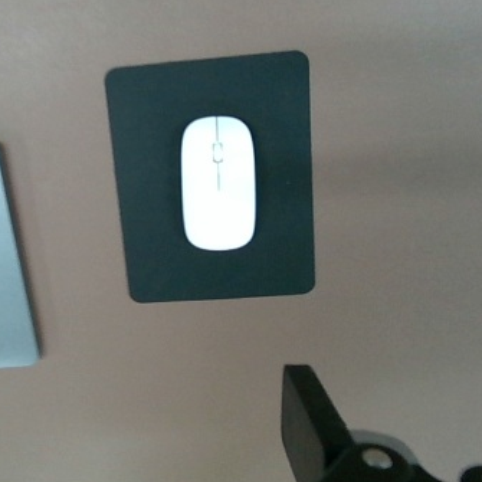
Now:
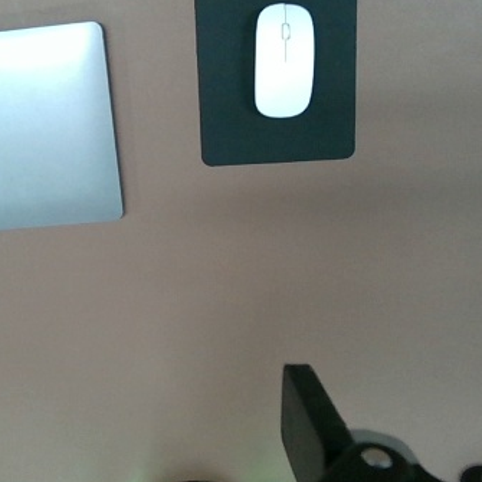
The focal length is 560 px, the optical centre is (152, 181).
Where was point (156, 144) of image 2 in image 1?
[73, 278]
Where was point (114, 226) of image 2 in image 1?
[32, 370]
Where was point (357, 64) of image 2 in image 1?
[314, 182]
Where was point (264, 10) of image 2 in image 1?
[190, 125]
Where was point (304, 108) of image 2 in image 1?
[247, 240]
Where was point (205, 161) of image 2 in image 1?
[133, 297]
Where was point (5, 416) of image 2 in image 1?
out of view
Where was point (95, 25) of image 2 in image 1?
out of view
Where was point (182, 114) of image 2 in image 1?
[101, 244]
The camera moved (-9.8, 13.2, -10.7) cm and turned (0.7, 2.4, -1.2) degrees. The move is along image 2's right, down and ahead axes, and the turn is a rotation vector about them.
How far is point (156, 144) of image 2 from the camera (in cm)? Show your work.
In image 1: (73, 278)
Lens distortion: small
With the camera's turn undone = (73, 278) rotated by (-0.7, -2.4, 1.2) degrees = (47, 284)
Disparity in y = 284 − 144 = 140 px
Pixels from centre = 284 − 181 = 103 px
Depth = (focal length × move down − pixels from centre × move ahead) ÷ disparity = (560 × 13.2 − 103 × (-10.7)) ÷ 140 = (7392 − (-1102.1)) ÷ 140 = 8494.1 ÷ 140 = 60.7 cm
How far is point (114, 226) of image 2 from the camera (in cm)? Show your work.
In image 1: (32, 370)
Lens distortion: small
With the camera's turn undone = (32, 370) rotated by (-0.7, -2.4, 1.2) degrees = (3, 377)
Disparity in y = 377 − 226 = 151 px
Pixels from centre = 377 − 181 = 196 px
Depth = (focal length × move down − pixels from centre × move ahead) ÷ disparity = (560 × 13.2 − 196 × (-10.7)) ÷ 151 = (7392 − (-2097.2)) ÷ 151 = 9489.2 ÷ 151 = 62.8 cm
